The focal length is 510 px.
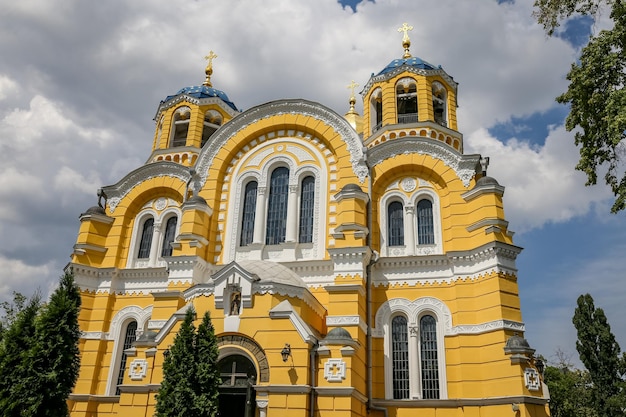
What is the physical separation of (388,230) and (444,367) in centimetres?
552

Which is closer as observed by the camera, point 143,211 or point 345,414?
point 345,414

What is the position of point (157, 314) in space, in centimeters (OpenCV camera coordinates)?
(-577, 393, 1880)

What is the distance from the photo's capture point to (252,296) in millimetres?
15797

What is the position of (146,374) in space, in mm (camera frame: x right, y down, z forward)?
(-5439, 5423, 16547)

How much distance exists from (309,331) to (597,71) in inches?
403

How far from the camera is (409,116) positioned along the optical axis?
22.9m

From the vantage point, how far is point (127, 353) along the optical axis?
17219mm

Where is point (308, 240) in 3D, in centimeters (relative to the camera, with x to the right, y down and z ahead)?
(-18, 128, 2019)

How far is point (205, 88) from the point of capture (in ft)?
86.9

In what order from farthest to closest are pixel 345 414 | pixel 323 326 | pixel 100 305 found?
1. pixel 100 305
2. pixel 323 326
3. pixel 345 414

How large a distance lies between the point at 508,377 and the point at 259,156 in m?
13.1

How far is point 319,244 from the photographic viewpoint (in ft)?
64.8

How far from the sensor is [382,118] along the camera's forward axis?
23156mm

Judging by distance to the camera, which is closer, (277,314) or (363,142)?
(277,314)

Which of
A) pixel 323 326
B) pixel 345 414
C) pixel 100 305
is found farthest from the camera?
pixel 100 305

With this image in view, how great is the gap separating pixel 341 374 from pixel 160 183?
1297cm

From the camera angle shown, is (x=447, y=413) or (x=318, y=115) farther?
(x=318, y=115)

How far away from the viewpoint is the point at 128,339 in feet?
68.8

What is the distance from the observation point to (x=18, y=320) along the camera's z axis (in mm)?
14070

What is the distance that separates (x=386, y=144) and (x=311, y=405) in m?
10.8

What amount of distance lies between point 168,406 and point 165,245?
33.2 ft

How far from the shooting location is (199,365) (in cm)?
1372
